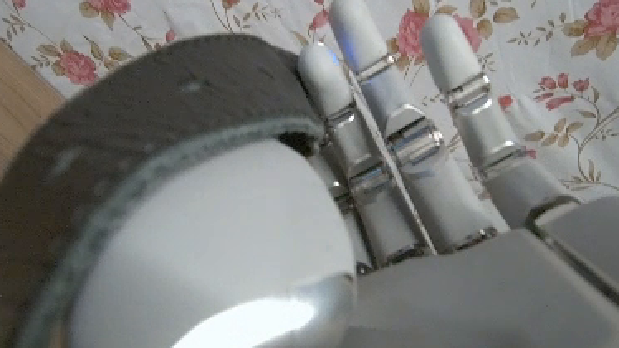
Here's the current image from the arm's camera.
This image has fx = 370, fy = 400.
How far is the spot at pixel <570, 125> from where the picture was taken? Give it in inches. Format: JSON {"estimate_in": 18.9}
Depth estimate for the spot at pixel <583, 159>, please. Give it in inches. Format: JSON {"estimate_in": 20.3}
Please determine how far apart the spot at pixel <399, 95> and the spot at pixel <583, 159> are. Give it in inches. Format: JSON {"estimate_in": 21.5}
Please report the distance between the lens and the spot at pixel <116, 24>. Give it in inches. Format: JSON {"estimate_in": 17.2}
Distance of the spot at pixel <91, 32> relative to the spot at pixel <116, 24>? Give it in inches. Format: JSON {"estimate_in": 1.4}
what is distance of the spot at pixel <414, 131> to the camera
Give it in inches. Format: JSON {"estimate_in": 4.3}
